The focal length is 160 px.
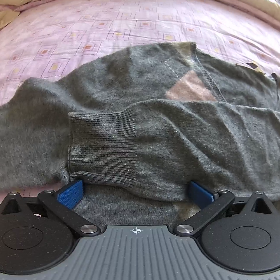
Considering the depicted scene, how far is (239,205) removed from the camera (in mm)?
80

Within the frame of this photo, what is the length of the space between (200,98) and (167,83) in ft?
0.13

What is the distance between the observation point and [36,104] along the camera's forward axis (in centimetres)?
15.1

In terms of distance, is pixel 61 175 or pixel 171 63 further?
pixel 171 63

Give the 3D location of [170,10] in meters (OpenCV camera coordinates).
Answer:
(0.068, -0.281, 0.265)

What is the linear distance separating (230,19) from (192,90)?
32.5cm

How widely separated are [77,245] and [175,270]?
37 mm

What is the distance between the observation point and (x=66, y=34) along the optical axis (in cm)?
22.7

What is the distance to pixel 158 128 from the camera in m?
0.15

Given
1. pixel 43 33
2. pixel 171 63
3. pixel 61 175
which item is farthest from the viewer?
pixel 43 33

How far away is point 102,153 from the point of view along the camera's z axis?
0.467 feet

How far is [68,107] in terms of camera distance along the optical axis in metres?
0.15

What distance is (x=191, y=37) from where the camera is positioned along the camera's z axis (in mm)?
222

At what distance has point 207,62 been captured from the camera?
0.630 ft

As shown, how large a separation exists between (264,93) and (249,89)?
3.5 centimetres

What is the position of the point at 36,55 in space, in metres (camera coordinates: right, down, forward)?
(-0.176, -0.147, 0.207)

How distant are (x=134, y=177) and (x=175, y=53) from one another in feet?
0.56

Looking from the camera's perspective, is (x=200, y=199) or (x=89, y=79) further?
(x=89, y=79)

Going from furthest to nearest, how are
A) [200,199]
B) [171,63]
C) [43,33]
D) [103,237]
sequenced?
[43,33]
[171,63]
[200,199]
[103,237]

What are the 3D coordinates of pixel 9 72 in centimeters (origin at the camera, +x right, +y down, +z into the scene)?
(-22.8, -12.0, 19.5)

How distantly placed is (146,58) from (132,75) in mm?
36

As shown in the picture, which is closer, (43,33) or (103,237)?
(103,237)

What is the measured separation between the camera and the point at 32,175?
131 mm
